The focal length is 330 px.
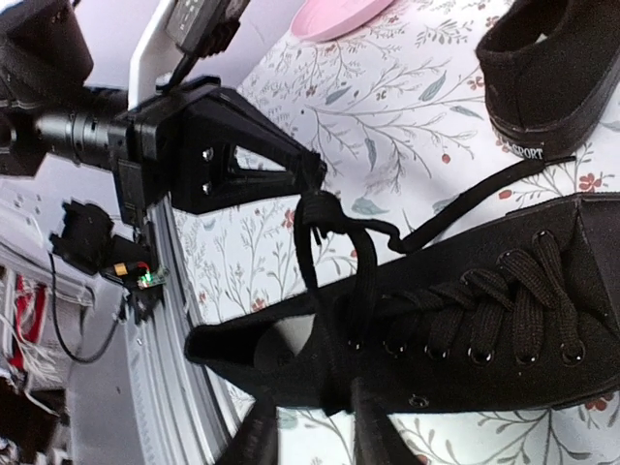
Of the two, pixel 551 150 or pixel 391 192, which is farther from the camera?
pixel 391 192

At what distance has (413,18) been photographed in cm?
28.5

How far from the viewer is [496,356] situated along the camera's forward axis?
0.095m

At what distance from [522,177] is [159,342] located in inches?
15.12

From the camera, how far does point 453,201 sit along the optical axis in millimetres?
181

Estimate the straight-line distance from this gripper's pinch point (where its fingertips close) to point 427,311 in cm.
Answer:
5.1

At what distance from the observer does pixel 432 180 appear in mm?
198

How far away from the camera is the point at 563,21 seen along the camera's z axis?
0.371 ft

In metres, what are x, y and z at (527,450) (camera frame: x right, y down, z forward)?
(0.096, 0.097, 0.102)

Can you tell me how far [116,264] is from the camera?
1.316 ft

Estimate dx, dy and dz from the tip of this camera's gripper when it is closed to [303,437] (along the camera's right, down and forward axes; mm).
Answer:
(-6, 77, 86)

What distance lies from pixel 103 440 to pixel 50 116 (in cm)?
46.2

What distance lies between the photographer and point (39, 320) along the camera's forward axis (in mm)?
521

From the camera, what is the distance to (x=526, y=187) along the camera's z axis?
154mm

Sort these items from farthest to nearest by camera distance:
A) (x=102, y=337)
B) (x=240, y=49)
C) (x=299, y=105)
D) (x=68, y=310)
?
(x=68, y=310) > (x=240, y=49) > (x=102, y=337) > (x=299, y=105)

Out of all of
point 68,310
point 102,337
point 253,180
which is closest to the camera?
point 253,180

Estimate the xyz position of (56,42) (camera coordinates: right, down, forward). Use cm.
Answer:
(-13.5, -10.0, 11.9)

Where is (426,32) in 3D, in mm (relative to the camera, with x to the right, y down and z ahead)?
(109, -188, 261)

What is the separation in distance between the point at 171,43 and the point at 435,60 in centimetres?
20.7

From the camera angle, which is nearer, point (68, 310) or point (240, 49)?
point (240, 49)

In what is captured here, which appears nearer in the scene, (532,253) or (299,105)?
(532,253)

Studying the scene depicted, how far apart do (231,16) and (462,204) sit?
0.527 ft

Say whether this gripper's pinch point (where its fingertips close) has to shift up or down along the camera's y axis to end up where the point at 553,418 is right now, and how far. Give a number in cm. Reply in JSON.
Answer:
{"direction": "down", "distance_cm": 3.0}

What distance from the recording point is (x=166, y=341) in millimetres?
335

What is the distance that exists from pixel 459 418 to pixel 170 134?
0.638ft

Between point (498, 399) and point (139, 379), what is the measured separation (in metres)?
0.394

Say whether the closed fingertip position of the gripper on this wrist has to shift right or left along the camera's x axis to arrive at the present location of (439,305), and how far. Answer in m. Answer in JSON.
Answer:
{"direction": "right", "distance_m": 0.044}
